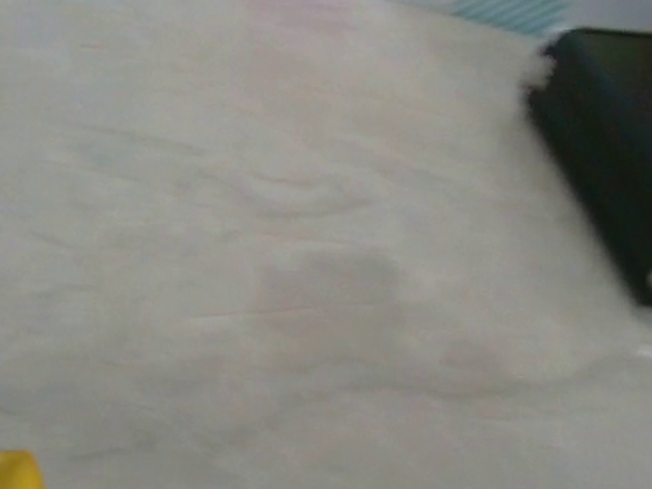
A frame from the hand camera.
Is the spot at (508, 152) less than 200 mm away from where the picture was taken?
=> no
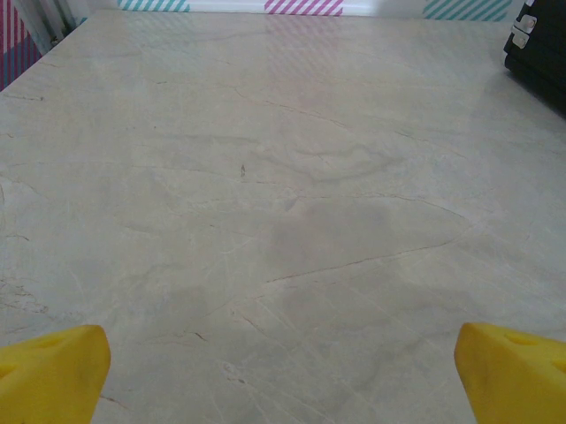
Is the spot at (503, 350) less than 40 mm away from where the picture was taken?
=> no
